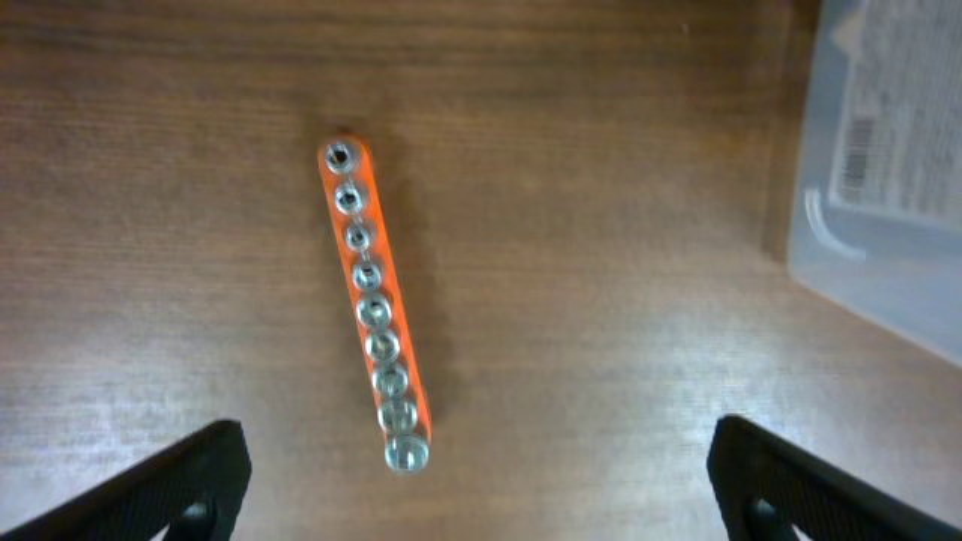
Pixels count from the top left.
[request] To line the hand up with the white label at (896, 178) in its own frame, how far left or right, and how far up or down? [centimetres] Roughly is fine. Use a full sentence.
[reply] To center the white label at (896, 178) on the tool axis, the gripper moves 12 cm to the right and 4 cm up.
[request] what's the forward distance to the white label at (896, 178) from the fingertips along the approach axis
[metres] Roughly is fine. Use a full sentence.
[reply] Only counting the approach direction, the white label at (896, 178) is forward of the fingertip plane by 0.07 m.
